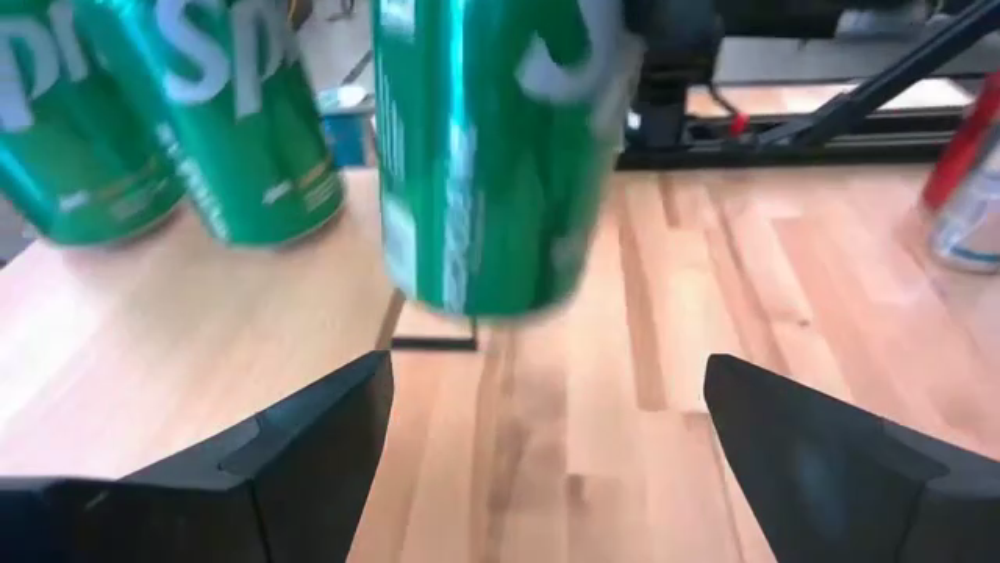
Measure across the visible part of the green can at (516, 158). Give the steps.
True size ≈ 5.9 cm
Endpoints: (380, 158), (613, 158)
Size in the image = 613 − 380 = 233 px
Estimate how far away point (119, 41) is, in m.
0.161
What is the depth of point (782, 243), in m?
0.419
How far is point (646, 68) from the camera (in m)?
0.452
